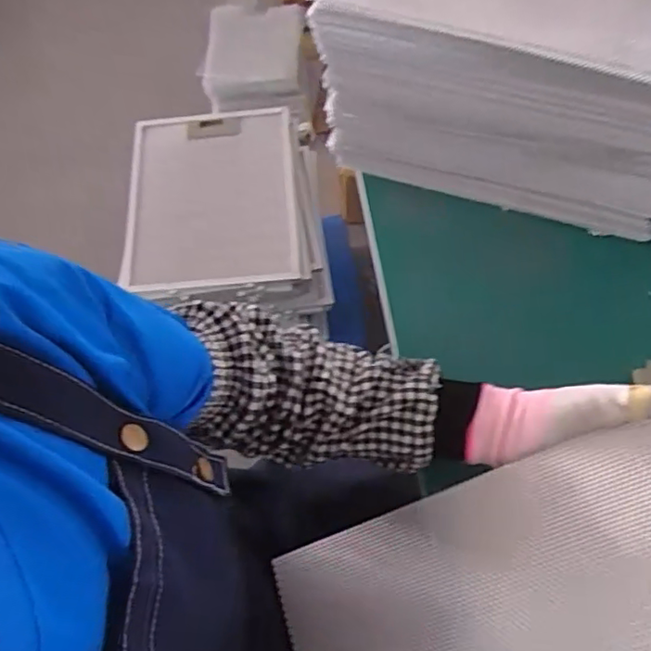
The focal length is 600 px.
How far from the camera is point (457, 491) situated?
18.37 inches

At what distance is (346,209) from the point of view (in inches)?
64.15

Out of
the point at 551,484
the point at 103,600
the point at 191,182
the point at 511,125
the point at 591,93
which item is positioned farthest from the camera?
the point at 191,182

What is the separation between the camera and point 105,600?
0.257 m

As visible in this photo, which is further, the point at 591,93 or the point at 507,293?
the point at 507,293

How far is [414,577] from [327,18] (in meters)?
0.509

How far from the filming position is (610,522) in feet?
1.392

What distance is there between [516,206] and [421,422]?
319mm

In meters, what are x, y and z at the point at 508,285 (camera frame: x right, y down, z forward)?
(0.216, -0.048, 0.703)

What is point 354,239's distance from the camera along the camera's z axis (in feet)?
5.509

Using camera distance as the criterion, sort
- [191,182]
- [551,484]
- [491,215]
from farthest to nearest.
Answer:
[191,182]
[491,215]
[551,484]

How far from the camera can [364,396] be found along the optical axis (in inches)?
18.33

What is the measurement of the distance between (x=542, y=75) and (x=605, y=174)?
127 millimetres

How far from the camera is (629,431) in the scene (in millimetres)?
423

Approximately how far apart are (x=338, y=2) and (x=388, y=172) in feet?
0.611

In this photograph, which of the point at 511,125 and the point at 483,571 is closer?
the point at 483,571

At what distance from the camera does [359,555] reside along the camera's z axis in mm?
485

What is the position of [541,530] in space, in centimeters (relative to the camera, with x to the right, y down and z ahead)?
(16.1, 15.3, 44.4)

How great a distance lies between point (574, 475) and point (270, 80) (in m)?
1.737

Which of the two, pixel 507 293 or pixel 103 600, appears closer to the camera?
pixel 103 600

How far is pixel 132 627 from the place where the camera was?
0.264 metres

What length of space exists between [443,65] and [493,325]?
0.309 m

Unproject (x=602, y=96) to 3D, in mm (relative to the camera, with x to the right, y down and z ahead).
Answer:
(239, -198, 514)
